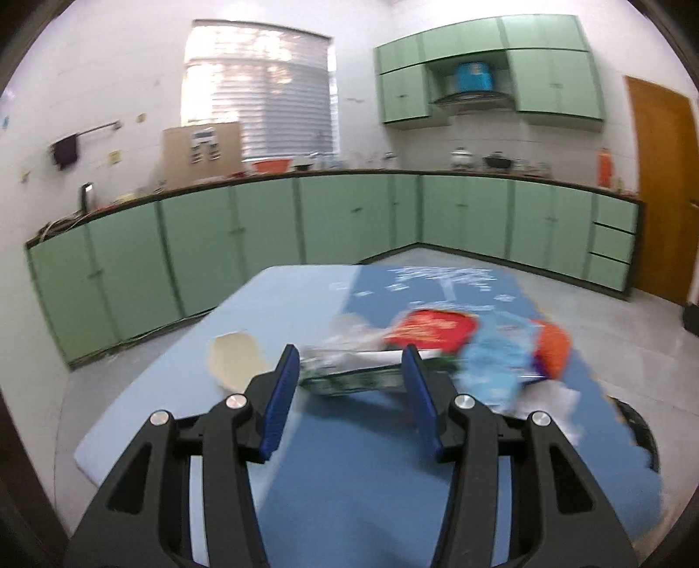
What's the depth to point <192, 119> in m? About 1.45 metres from the camera.
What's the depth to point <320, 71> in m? About 1.99 metres from the camera.
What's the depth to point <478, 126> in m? About 2.26 metres from the camera.
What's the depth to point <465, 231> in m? About 2.28 metres from the camera.
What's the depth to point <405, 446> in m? About 0.18 metres from the camera.
